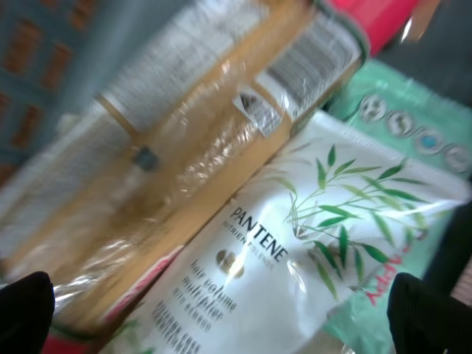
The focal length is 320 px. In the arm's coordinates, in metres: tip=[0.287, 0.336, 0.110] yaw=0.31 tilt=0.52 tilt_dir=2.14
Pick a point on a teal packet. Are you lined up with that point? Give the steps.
Teal packet: pixel (439, 132)
Going straight down, the gripper lands at: (224, 268)
Offset right in the picture: about 0.100 m
Offset up in the picture: about 0.059 m
Picture right, in the arm's axes = (cos(yaw), sin(yaw)) = (cos(0.31), sin(0.31)) = (0.952, 0.305)
Picture up, in the arm's axes = (-sin(yaw), cos(yaw)) = (-0.305, 0.952)
Move = offset right * picture right + offset up * picture up = 0.100 * (0.952, 0.305) + 0.059 * (-0.305, 0.952) = (0.077, 0.087) m
New position = tip + move = (0.287, 0.336) + (0.077, 0.087) = (0.364, 0.423) m
Length of the move = sqrt(0.077^2 + 0.087^2) = 0.116 m
Lined up (within 0.02 m)? 0.116 >= 0.02, so no
